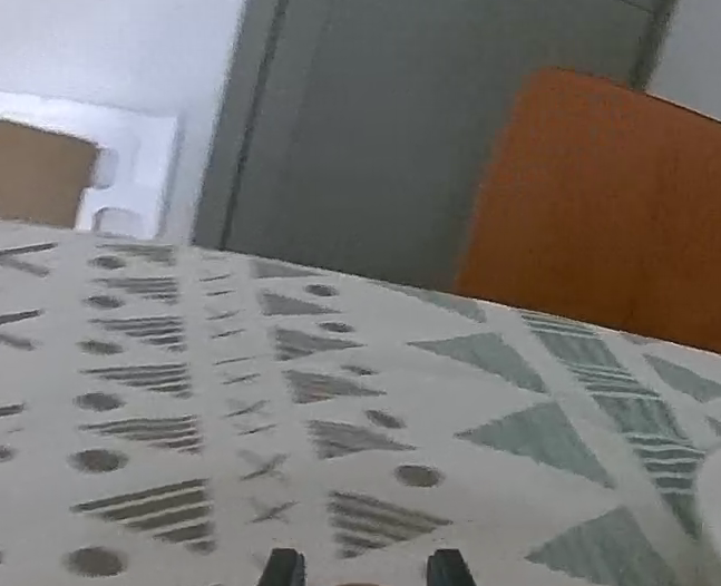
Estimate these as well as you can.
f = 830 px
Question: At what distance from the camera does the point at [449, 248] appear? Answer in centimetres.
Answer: 186.1 cm

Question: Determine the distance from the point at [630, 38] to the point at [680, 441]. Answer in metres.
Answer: 1.513 m

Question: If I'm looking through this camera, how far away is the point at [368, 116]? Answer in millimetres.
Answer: 1715 mm

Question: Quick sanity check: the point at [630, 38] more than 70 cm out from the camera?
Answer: yes

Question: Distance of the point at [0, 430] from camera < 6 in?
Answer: no

